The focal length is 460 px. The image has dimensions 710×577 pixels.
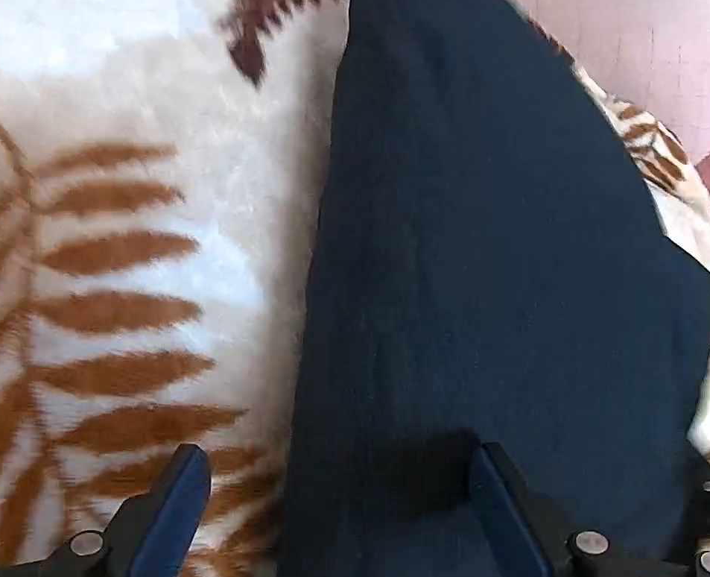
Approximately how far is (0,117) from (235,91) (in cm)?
8.9

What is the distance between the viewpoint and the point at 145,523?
7.2 centimetres

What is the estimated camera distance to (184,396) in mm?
121

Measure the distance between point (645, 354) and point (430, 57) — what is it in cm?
14.3

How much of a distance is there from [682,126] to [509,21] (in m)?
0.210

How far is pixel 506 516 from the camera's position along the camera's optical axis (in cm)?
8.6

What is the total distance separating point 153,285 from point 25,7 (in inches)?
5.37

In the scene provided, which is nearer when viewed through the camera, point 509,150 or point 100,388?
point 100,388

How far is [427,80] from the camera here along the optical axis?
0.158 meters

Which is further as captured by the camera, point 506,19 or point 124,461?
point 506,19

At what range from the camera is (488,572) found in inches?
4.41

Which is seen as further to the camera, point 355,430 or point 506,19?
point 506,19

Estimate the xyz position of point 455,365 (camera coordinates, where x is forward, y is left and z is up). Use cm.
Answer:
(12.9, -2.9, -2.2)

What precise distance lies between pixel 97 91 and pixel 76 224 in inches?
2.10

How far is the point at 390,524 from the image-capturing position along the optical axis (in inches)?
4.28

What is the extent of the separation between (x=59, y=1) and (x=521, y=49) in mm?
199

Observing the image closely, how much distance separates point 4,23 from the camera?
11.7cm

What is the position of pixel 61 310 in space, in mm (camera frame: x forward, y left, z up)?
(110, 82, -4)

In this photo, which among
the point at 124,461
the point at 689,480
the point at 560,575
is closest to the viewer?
the point at 560,575

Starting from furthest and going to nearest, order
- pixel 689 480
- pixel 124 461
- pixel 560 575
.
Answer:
1. pixel 689 480
2. pixel 124 461
3. pixel 560 575

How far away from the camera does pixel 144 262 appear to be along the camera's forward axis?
0.127 meters

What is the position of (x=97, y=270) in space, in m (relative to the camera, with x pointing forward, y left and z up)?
(0.119, 0.074, 0.006)

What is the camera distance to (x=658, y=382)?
0.511 feet
